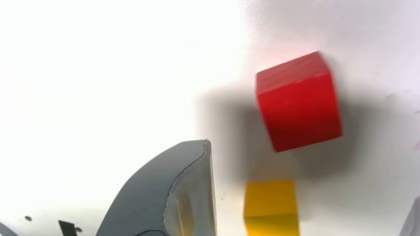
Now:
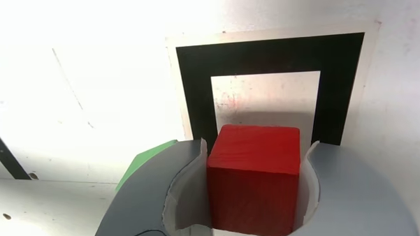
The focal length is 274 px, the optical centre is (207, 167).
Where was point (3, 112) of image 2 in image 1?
out of view
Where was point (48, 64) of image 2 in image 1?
out of view
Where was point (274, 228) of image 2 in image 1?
out of view
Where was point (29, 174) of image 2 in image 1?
out of view
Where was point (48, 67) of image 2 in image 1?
out of view
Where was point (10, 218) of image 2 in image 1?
out of view
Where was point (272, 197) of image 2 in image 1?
out of view
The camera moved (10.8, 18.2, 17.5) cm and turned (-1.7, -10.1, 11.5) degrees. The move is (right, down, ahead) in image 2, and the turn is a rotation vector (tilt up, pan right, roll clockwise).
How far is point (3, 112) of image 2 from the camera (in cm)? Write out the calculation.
In image 1: out of view, so can't triangulate
Depth ≈ 21.0 cm
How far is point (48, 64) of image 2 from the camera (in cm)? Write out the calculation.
In image 1: out of view, so can't triangulate
Depth ≈ 17.5 cm
